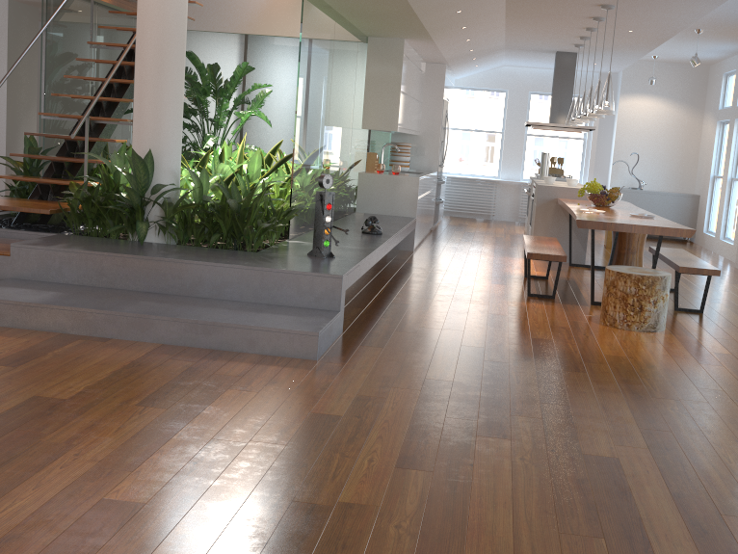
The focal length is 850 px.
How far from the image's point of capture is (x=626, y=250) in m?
8.99

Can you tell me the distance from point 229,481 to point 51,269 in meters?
2.94

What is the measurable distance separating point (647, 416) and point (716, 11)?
581 cm

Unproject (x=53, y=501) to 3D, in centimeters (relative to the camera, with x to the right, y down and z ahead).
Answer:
(-97, 69, 271)

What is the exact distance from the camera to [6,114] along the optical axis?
30.7 feet

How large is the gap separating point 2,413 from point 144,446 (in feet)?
2.20

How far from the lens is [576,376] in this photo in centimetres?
461

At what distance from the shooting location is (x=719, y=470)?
3.33m

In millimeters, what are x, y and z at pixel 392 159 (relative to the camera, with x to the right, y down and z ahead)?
(307, -1519, 11000)

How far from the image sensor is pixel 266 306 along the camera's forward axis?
5.10 metres

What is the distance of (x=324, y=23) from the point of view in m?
7.01

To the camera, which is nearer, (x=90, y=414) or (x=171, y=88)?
(x=90, y=414)

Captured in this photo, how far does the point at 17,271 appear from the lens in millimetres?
5407

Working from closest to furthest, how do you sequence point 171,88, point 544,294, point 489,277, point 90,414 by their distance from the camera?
point 90,414 < point 171,88 < point 544,294 < point 489,277

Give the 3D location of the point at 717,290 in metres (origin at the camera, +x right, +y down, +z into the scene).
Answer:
(3.37, 0.13, 8.13)

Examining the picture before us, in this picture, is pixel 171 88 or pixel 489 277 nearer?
pixel 171 88

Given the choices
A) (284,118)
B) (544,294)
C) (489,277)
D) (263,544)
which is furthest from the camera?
(284,118)

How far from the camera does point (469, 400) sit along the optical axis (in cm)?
404

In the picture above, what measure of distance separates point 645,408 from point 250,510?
2.18 m

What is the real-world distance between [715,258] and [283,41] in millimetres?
6100

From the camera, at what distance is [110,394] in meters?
3.78

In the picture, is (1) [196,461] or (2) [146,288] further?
(2) [146,288]

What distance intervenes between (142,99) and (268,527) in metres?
3.91
